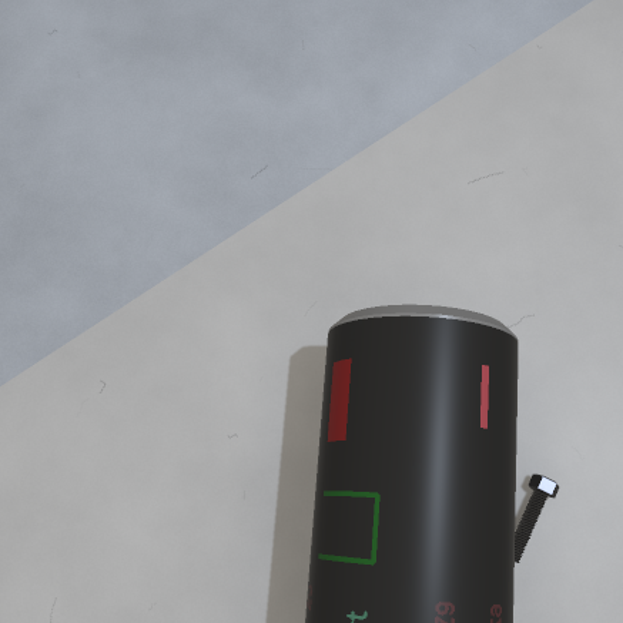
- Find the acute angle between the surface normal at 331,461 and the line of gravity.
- ~62 degrees
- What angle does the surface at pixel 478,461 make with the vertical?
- ~62 degrees
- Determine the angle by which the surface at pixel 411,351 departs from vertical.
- ~78 degrees
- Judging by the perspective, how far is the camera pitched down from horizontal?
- ~74 degrees
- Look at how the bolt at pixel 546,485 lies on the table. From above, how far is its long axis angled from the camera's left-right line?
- ~63 degrees
